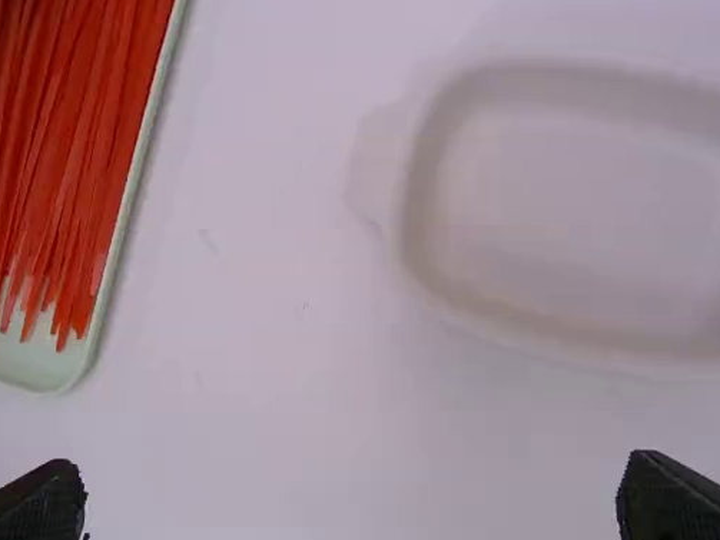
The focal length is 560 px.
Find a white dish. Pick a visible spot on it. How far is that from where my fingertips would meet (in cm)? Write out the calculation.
Where the fingertips would meet: at (353, 487), depth ≈ 9.5 cm
White dish: at (597, 214), depth ≈ 29.9 cm
Ahead = object depth - fingertip depth = 29.9 - 9.5 = 20.4 cm
Right of the fingertips ≈ 13.2 cm
Down from the fingertips ≈ -7.1 cm
Distance = sqrt(ahead^2 + right^2 + down^2) = sqrt(20.4^2 + 13.2^2 + (-7.1)^2) = 25.3 cm
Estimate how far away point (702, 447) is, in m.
0.286
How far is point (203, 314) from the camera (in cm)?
33.9
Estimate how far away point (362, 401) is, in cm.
31.9
